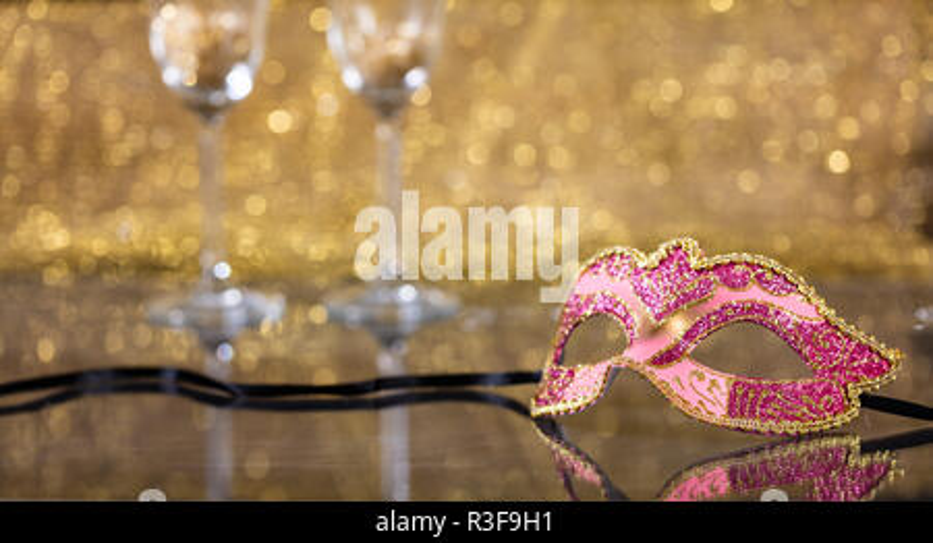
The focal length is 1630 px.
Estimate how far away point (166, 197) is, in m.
1.097
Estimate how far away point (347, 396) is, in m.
0.707
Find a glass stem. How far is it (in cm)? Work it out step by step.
Location: (212, 204)
Edges: (210, 117), (214, 289)
Span in pixels = sqrt((214 - 210)**2 + (289 - 117)**2) = 172 px
Actual span ~ 9.4 cm
Distance from the camera = focal length * actual span / span in pixels = 1630 * 9.4 / 172 = 89.1 cm
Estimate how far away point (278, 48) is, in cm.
108.7
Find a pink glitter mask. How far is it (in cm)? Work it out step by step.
Location: (701, 309)
Edges: (564, 313), (896, 367)
Span in pixels = sqrt((896 - 564)**2 + (367 - 313)**2) = 336 px
Actual span ~ 13.3 cm
Distance from the camera = focal length * actual span / span in pixels = 1630 * 13.3 / 336 = 64.5 cm
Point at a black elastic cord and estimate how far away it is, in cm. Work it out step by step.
Location: (397, 384)
Edges: (237, 388), (540, 376)
Span in pixels = sqrt((540 - 237)**2 + (388 - 376)**2) = 303 px
Actual span ~ 13.3 cm
Distance from the camera = focal length * actual span / span in pixels = 1630 * 13.3 / 303 = 71.5 cm
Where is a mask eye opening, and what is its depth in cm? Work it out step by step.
Location: (591, 338)
Edges: (554, 351), (627, 328)
Span in pixels = sqrt((627 - 554)**2 + (351 - 328)**2) = 77 px
Actual span ~ 3.8 cm
Distance from the camera = focal length * actual span / span in pixels = 1630 * 3.8 / 77 = 80.4 cm
